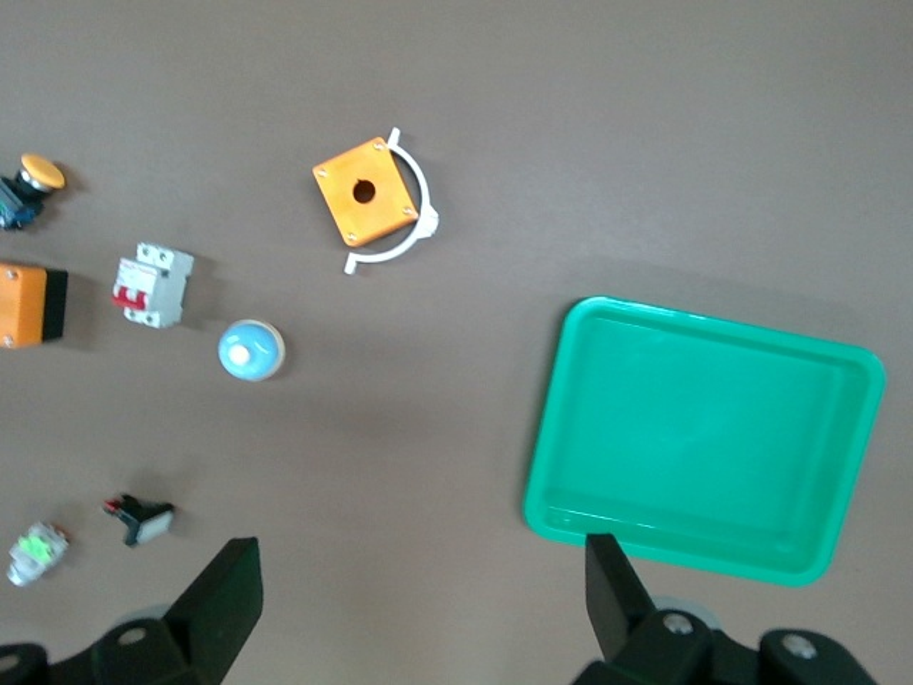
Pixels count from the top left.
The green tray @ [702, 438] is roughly 33 centimetres across.
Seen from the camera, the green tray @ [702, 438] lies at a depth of 59 centimetres.
